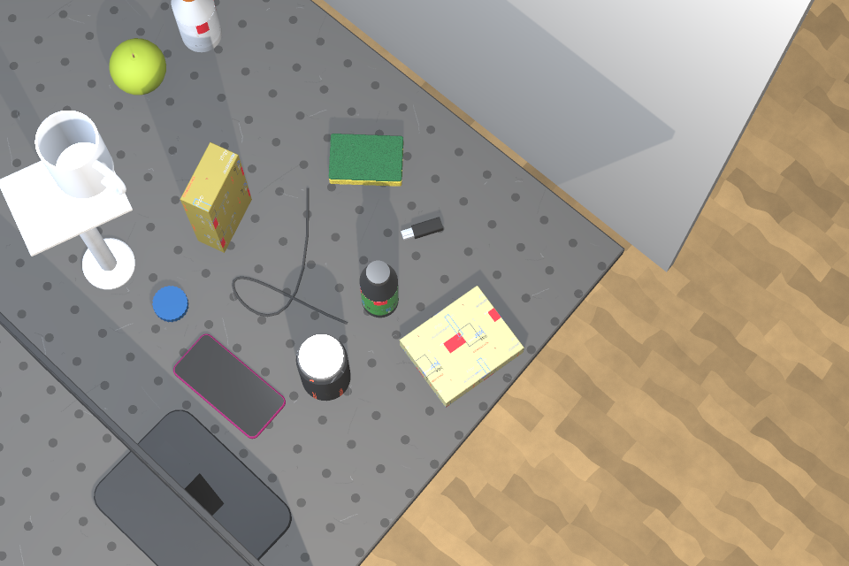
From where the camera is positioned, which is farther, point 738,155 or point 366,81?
point 738,155

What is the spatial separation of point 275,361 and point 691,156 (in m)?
0.789

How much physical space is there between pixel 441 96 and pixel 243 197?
3.609 ft

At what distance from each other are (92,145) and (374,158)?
44.5cm

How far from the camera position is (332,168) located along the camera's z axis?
2.415 m

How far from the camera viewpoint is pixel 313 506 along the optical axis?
2330 mm

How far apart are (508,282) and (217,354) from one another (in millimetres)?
397

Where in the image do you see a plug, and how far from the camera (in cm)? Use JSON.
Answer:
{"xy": [423, 229], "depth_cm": 240.7}

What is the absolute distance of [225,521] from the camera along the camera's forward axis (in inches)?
91.11

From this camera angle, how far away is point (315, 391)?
230.4 cm

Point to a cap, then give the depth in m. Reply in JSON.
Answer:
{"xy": [170, 303], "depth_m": 2.382}

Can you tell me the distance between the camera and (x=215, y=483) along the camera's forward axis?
232.6 cm

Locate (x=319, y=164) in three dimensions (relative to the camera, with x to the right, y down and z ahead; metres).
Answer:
(-0.142, -0.160, 2.444)

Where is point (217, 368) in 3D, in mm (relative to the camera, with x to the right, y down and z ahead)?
(-271, 112, 2366)

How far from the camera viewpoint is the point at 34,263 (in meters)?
2.409

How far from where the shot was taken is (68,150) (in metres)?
2.110

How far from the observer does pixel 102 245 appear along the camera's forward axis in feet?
7.535

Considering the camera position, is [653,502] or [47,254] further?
[653,502]

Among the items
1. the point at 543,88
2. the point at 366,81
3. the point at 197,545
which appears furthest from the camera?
the point at 543,88
